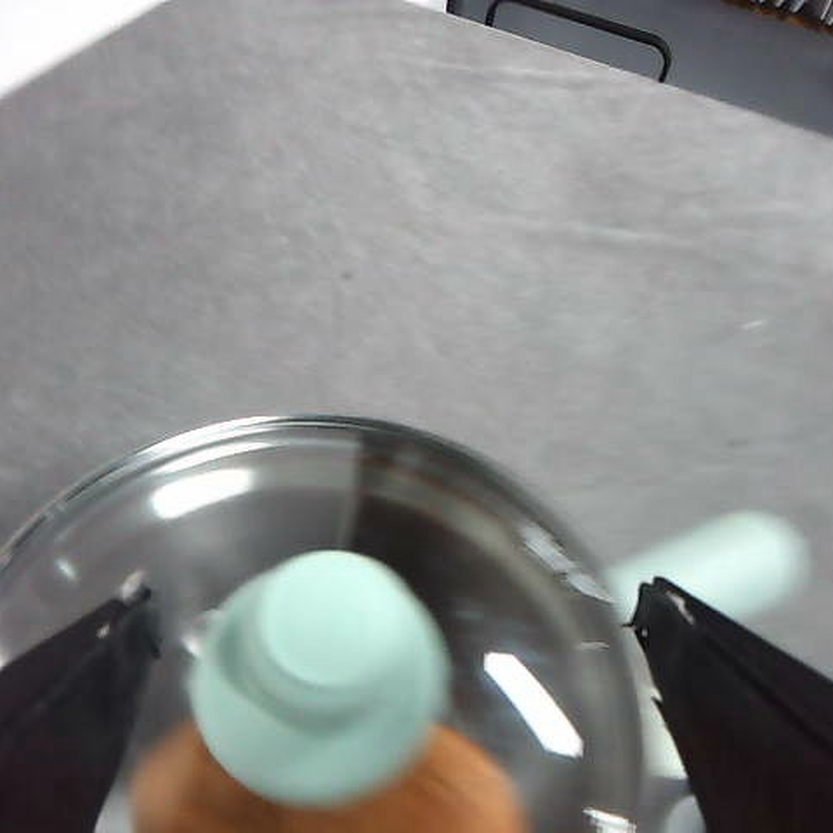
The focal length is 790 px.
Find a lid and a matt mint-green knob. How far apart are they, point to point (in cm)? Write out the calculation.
Lid: at (288, 608), depth ≈ 13.9 cm
Matt mint-green knob: at (323, 675), depth ≈ 13.6 cm
Difference across the image ≈ 1.3 cm
Depth difference = 13.9 − 13.6 = 0.3 cm
Distance = √(difference across the image² + depth difference²) = √(1.3² + 0.3²) = 1.3 cm
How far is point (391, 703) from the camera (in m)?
0.148
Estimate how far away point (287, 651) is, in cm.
13.6
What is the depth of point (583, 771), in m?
0.176
